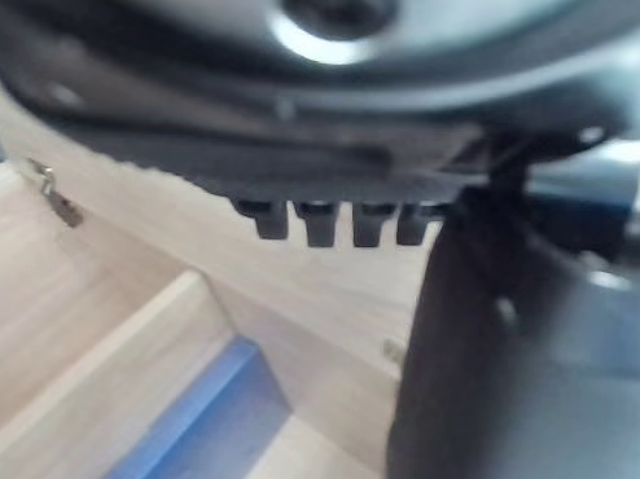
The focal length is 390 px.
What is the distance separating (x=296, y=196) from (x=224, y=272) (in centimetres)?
26.4

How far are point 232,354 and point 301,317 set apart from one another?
13.6 centimetres

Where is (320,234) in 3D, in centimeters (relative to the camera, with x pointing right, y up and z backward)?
(0.0, 0.1, -14.1)

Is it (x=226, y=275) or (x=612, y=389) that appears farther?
(x=226, y=275)

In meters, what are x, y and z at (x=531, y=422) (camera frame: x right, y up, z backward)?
(0.028, -0.024, -0.047)

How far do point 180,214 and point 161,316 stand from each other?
0.097 m

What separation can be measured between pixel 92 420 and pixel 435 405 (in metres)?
0.370

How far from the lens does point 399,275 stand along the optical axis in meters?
0.206

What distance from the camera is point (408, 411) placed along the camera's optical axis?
66 millimetres

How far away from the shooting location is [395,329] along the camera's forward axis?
0.233 m

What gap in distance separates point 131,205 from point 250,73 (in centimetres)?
35.8

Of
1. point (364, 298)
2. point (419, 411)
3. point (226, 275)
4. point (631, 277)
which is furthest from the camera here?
point (226, 275)

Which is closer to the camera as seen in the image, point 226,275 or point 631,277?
point 631,277

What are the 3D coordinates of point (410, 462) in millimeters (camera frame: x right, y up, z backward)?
(15, -39, -63)

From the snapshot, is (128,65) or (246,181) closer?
(128,65)

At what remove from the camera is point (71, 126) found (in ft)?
0.199

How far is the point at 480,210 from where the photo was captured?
5.4 centimetres

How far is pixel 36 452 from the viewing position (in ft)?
0.998

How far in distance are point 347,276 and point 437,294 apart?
175 millimetres

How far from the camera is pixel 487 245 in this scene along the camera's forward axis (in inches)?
2.03

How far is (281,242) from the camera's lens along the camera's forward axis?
259 mm

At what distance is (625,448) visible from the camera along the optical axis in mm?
43

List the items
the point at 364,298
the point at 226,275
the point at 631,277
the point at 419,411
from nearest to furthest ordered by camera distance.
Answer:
the point at 631,277, the point at 419,411, the point at 364,298, the point at 226,275
